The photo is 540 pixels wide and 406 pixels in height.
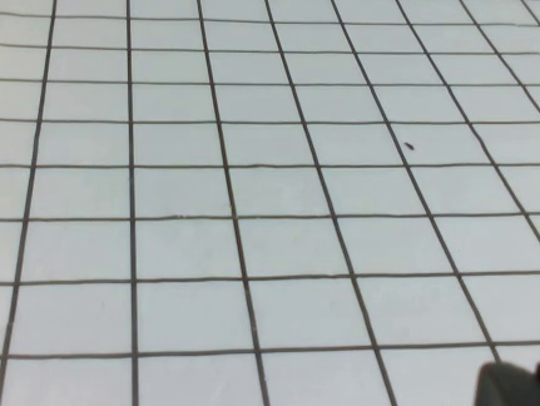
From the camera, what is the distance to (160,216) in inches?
15.13

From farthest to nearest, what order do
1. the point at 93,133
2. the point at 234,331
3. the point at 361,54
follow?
the point at 361,54
the point at 93,133
the point at 234,331

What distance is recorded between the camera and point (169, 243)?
1.216ft

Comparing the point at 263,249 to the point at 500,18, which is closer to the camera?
the point at 263,249

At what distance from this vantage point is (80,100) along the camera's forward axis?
44.8 centimetres

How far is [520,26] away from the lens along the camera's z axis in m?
0.58

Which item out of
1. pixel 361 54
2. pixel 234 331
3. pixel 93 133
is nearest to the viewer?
pixel 234 331

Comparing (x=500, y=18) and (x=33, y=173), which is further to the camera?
(x=500, y=18)

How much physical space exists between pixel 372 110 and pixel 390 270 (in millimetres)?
134

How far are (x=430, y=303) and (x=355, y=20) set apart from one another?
264mm

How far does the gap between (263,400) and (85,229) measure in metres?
0.12

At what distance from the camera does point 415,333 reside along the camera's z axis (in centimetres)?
34.9

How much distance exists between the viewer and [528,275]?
388 mm

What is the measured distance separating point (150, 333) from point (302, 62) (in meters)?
0.25

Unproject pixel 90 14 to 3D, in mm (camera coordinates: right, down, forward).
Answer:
(-124, -131, 520)

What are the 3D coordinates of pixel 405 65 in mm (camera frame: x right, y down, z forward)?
(91, -93, 520)

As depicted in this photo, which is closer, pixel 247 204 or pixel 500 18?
pixel 247 204

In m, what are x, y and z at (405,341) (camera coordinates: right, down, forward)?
(0.060, 0.062, 0.345)

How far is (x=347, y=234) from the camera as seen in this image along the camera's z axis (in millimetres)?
392

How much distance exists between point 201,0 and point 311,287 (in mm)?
276

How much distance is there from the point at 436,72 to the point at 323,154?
0.13m

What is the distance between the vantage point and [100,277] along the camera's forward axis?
13.66 inches

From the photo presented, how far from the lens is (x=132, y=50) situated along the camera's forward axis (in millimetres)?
494
